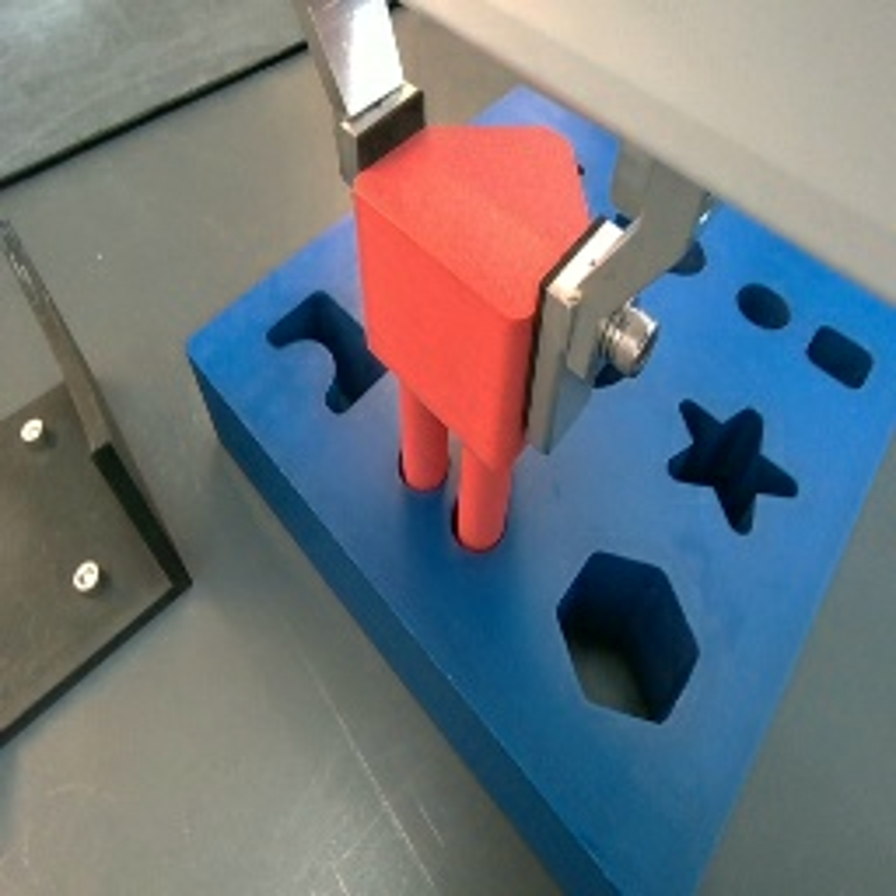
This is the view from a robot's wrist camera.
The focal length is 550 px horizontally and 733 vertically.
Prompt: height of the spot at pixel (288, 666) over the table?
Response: 0.000 metres

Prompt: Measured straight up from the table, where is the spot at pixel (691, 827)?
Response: 0.050 metres

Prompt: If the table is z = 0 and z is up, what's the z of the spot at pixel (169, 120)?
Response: 0.000 metres

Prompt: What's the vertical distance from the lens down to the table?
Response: 0.208 metres

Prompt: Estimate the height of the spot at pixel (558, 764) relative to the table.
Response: 0.050 metres

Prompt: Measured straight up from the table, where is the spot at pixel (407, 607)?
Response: 0.049 metres

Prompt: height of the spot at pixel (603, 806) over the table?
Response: 0.050 metres

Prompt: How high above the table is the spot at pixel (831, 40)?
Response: 0.183 metres

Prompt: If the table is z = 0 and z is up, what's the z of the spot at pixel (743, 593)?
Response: 0.049 metres

